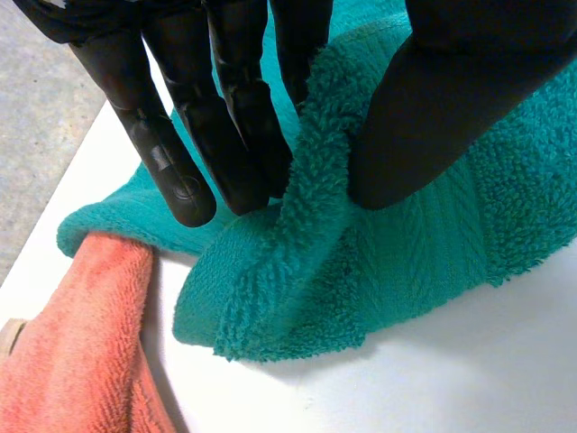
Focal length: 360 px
camera distance difference the spot at (x=24, y=82) vs the spot at (x=419, y=364) ... 37 cm
distance from camera to the spot at (x=313, y=400) ... 14 cm
further back: the spot at (x=102, y=308) or the spot at (x=18, y=163) ... the spot at (x=18, y=163)
the spot at (x=117, y=419) z distance from camera ... 15 cm
the spot at (x=138, y=308) z-depth ... 20 cm
straight-line distance the spot at (x=117, y=419) to the spot at (x=24, y=82) ... 52 cm
